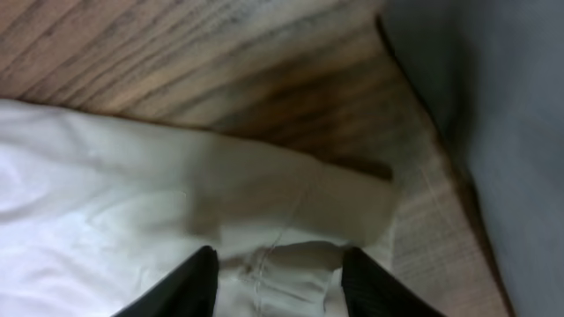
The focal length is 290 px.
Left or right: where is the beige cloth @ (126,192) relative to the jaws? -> Left
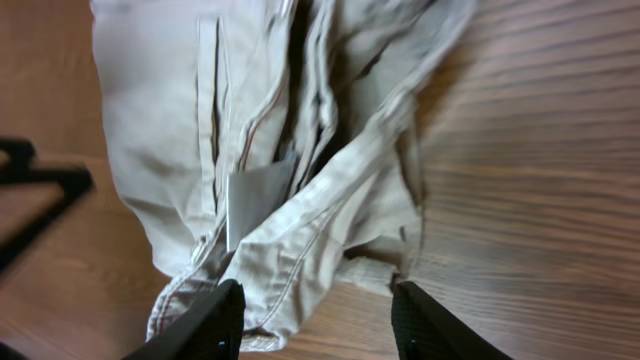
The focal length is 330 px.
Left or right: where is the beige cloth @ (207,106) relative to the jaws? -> Left
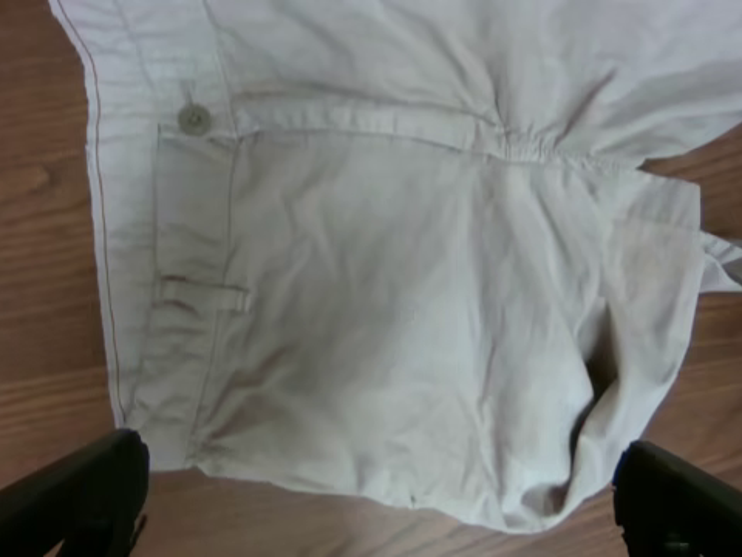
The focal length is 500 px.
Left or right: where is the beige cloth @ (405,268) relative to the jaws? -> Right
